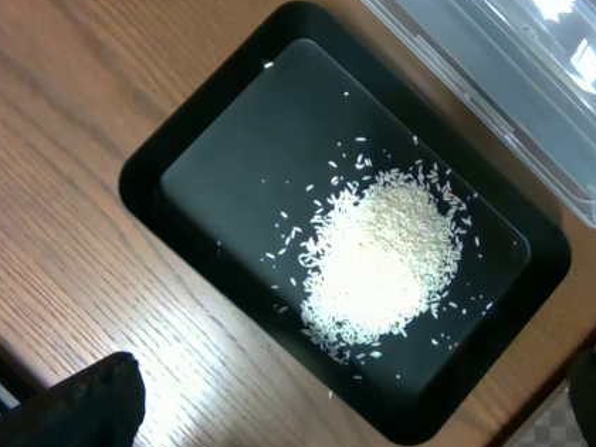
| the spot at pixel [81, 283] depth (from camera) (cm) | 35.1 |
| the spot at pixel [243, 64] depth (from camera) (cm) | 33.6 |
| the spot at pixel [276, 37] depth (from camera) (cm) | 34.0 |
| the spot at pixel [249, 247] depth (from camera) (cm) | 34.7 |
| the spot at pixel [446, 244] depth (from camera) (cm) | 34.2 |
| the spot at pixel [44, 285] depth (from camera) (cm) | 35.2 |
